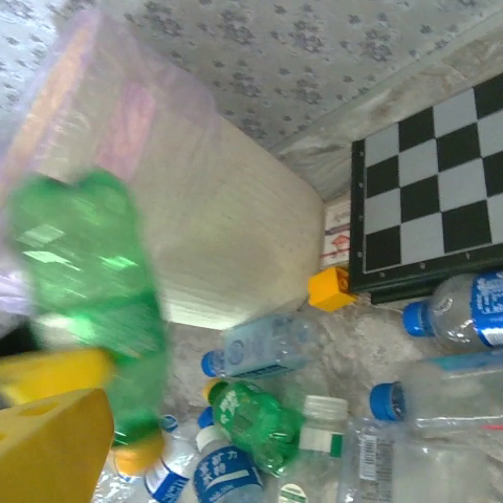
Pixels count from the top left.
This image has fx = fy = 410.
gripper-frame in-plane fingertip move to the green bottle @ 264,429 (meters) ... left by 0.04, down by 0.25
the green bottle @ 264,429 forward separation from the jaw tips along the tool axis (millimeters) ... 211
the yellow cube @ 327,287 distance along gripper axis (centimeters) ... 30
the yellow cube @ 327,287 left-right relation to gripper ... right
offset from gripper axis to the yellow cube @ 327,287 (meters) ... right by 0.02, down by 0.14
